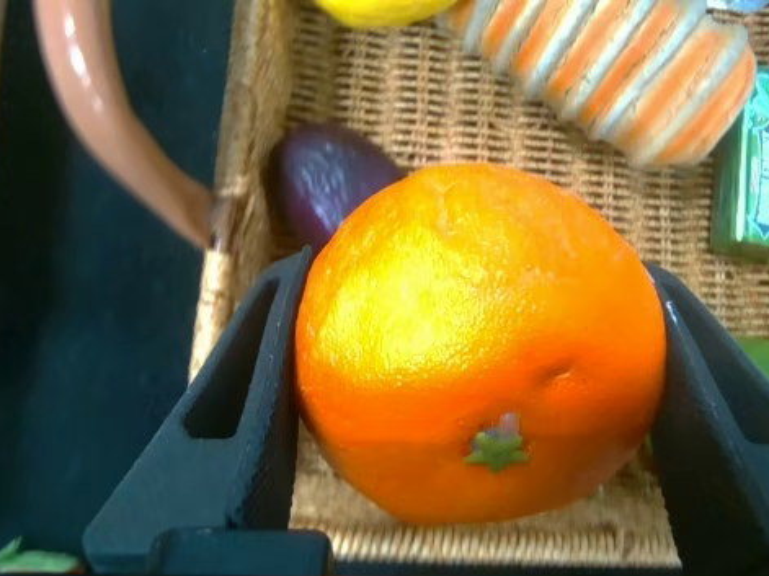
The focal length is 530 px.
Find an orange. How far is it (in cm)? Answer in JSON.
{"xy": [479, 341], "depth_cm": 8.1}
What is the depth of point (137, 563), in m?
0.06
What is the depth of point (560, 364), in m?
0.09
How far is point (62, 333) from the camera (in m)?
0.21
